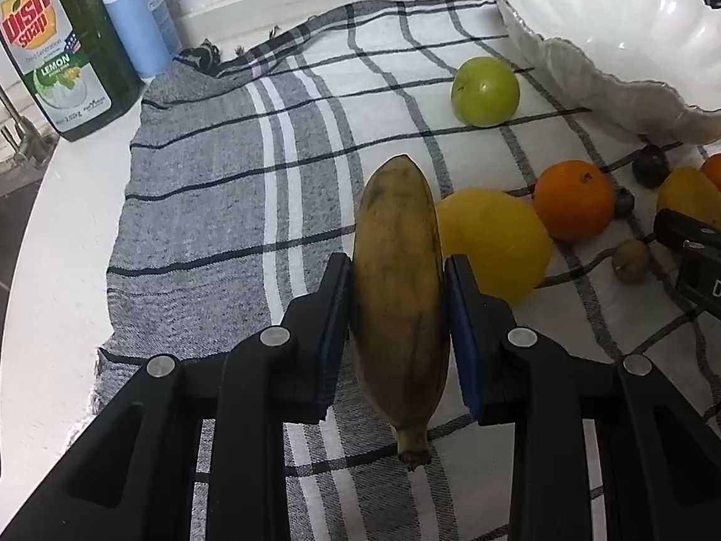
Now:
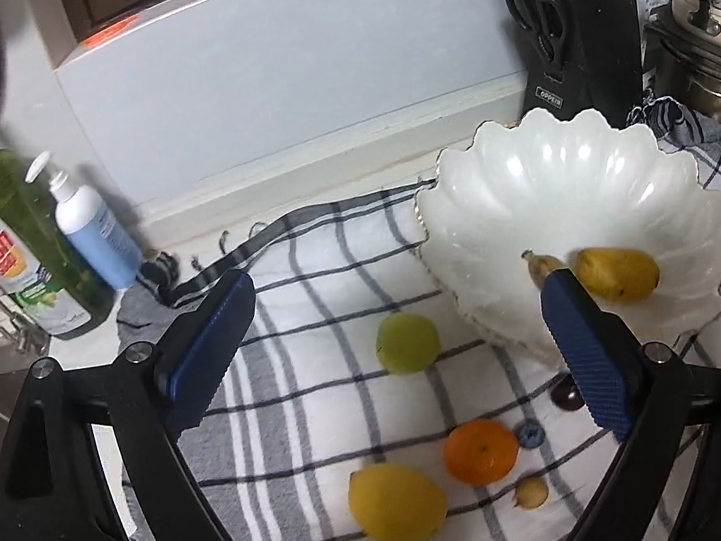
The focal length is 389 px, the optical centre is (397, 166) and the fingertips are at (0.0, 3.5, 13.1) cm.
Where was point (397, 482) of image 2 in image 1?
[498, 200]
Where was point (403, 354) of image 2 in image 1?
[484, 98]
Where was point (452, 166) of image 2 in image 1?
out of view
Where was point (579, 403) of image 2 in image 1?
[663, 174]
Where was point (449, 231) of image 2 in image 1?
[519, 16]
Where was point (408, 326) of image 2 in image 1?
[490, 69]
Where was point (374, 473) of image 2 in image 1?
[465, 191]
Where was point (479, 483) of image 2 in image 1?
[575, 237]
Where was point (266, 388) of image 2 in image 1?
[316, 145]
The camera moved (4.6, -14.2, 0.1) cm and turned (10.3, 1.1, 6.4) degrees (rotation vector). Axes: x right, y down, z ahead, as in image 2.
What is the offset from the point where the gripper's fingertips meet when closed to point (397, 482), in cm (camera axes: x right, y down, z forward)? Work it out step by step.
Match in image 1: (498, 200)
Lens distortion: too large to triangulate
Estimated depth ≈ 16.9 cm
Right of the camera ≈ 0.0 cm
Down from the camera ≈ 18.2 cm
Offset = (right, down, depth) - fingertips = (0.0, 18.2, 16.9) - (0.0, 3.5, 13.1) = (0.0, 14.7, 3.8) cm
Between the fingers? no
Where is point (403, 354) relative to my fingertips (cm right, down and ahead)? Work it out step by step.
Match in image 1: (484, 98)
Lens distortion: too large to triangulate
Estimated depth ≈ 25.1 cm
Right of the camera ≈ 0.4 cm
Down from the camera ≈ 13.2 cm
Offset = (right, down, depth) - fingertips = (0.4, 13.2, 25.1) - (0.0, 3.5, 13.1) = (0.4, 9.7, 12.0) cm
Between the fingers? no
